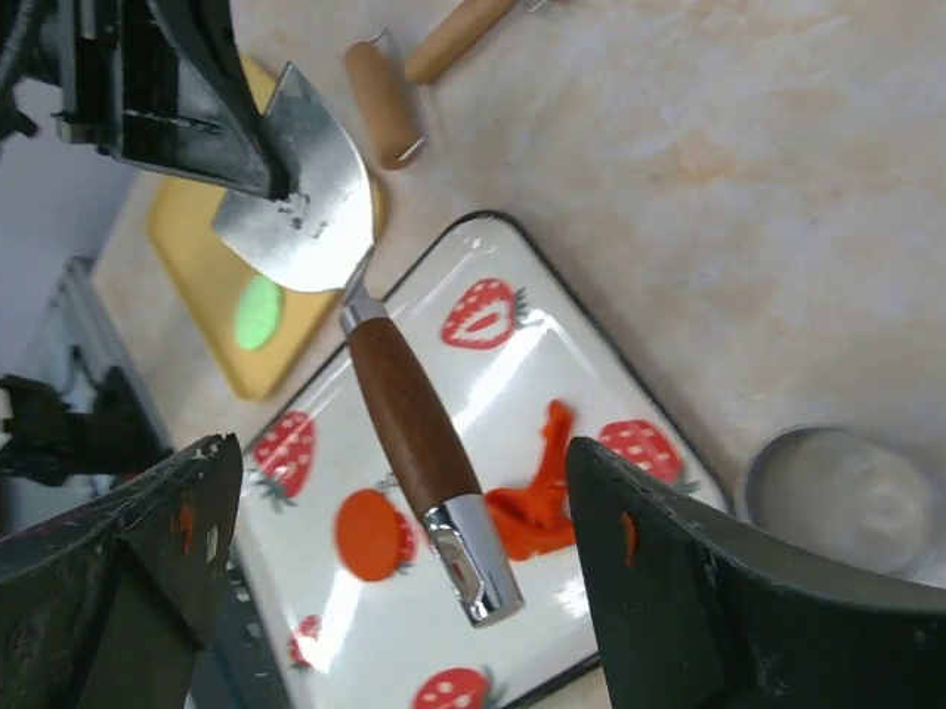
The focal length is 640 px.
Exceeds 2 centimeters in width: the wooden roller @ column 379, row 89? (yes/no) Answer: Yes
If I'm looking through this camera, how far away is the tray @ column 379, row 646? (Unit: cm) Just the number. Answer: 43.7
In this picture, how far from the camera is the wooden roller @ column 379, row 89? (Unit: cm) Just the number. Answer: 47.4
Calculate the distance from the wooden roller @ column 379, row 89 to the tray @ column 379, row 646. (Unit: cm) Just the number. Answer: 40.0
